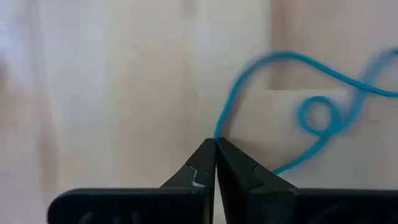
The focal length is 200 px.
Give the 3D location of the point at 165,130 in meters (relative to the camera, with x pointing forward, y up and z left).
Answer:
(0.108, -0.009, 0.019)

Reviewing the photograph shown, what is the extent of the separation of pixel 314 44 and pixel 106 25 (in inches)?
4.16

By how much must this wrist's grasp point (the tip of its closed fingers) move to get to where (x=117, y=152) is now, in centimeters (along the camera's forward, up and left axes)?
(0.2, -0.3, 5.6)

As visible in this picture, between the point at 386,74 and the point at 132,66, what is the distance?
4.94 inches

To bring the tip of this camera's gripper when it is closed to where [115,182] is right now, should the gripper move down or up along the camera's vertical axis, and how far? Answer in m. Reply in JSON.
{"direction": "down", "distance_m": 0.020}

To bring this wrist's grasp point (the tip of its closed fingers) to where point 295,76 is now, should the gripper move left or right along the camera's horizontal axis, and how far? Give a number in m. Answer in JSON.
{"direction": "right", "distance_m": 0.037}

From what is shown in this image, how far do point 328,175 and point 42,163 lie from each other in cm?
15.8

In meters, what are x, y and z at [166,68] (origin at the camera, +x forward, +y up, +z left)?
(0.104, 0.024, 0.017)

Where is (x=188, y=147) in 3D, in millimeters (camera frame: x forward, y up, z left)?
(108, -18, 6)

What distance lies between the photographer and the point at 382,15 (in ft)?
0.307

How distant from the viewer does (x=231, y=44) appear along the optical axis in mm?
100

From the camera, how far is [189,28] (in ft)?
0.332

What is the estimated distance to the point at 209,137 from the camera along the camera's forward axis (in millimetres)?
105

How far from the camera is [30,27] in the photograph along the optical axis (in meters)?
0.107

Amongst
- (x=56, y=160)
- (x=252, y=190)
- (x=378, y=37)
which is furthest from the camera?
(x=56, y=160)

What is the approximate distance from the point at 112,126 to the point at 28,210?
0.076m

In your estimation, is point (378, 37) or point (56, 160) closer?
point (378, 37)

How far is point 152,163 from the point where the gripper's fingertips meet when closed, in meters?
0.037

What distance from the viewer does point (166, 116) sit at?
107mm

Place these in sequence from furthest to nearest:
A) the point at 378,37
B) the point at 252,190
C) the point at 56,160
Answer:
1. the point at 56,160
2. the point at 378,37
3. the point at 252,190

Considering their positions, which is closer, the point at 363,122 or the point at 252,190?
the point at 252,190

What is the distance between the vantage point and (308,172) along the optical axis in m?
0.104

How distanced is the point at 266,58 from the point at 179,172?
0.227ft

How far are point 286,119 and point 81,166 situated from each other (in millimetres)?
116

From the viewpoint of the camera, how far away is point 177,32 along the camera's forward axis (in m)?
0.102

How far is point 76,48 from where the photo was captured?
0.107 metres
